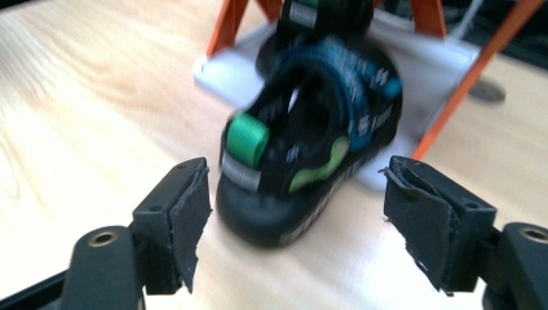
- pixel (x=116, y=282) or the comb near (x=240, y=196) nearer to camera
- There isn't a comb in this view.
- Which sits in front relative to the camera, pixel (x=410, y=84) or the sandal near (x=310, y=160)?
- The sandal near (x=310, y=160)
